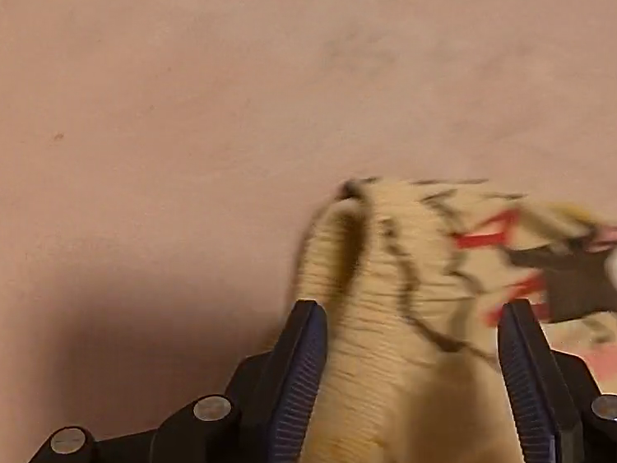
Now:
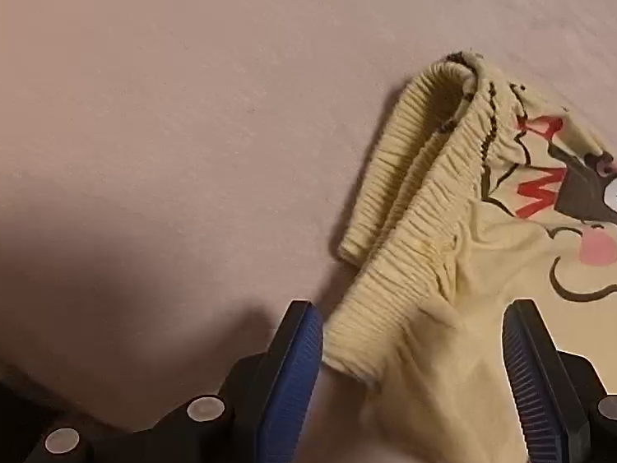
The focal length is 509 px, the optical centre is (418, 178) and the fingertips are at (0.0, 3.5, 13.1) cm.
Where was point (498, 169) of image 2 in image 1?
[438, 314]
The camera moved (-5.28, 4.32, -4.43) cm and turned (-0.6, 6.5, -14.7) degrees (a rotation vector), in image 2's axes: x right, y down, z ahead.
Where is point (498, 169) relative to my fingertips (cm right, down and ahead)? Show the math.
Match in image 1: (438, 314)
Lens distortion: small
With the camera's turn undone = (438, 314) rotated by (0.6, -6.5, 14.7) degrees = (346, 302)
Parallax in x = 346 - 498 = -152 px
Pixels from centre = 346 - 418 = -72 px
Depth = (focal length × move right - pixels from centre × move ahead) / parallax = (509 × (-5.28) - (-72) × (-4.43)) / (-152) = (-2687.52 - 318.96) / (-152) = -3006.48 / (-152) = 19.8 cm
Right of the camera = (x - centre x) × depth / focal length = (498 - 418) × 19.8 / 509 = 3.1 cm
Down from the camera = (y - centre y) × depth / focal length = (169 - 178) × 19.8 / 509 = -0.4 cm
Offset = (right, down, depth) - fingertips = (3.1, -0.4, 19.8) - (0.0, 3.5, 13.1) = (3.1, -3.9, 6.7) cm
If I closed now, would that point be between the fingertips? no
